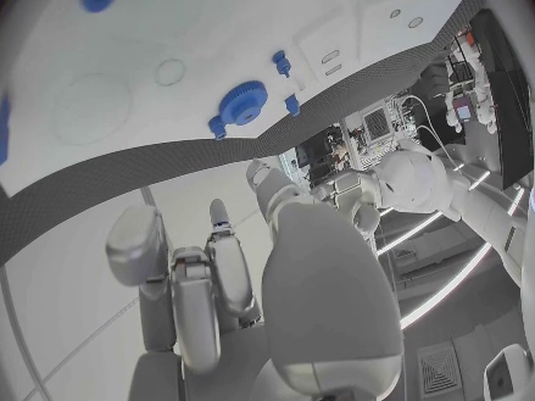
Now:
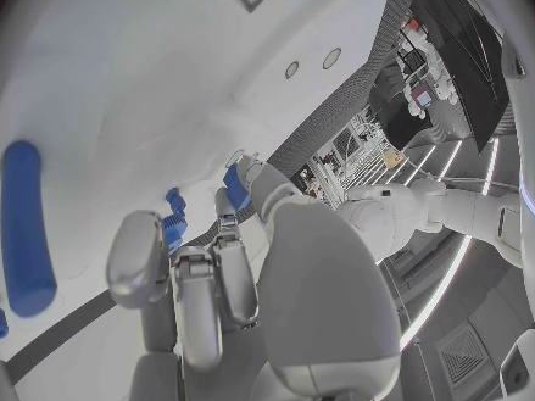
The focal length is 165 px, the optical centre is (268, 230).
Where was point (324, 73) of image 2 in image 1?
[407, 31]
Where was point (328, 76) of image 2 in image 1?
[407, 34]
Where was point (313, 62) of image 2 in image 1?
[405, 18]
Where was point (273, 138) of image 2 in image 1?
[352, 63]
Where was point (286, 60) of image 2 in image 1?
[395, 5]
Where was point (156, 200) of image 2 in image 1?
[269, 49]
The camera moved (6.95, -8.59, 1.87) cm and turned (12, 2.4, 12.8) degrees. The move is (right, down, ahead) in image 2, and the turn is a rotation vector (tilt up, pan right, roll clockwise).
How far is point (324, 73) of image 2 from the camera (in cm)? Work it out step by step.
Same point in image 1: (407, 31)
Lens distortion: too large to triangulate
Estimated depth ≈ 14.1 cm
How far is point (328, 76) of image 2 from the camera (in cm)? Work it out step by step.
Same point in image 1: (407, 34)
Lens distortion: too large to triangulate
Estimated depth ≈ 15.0 cm
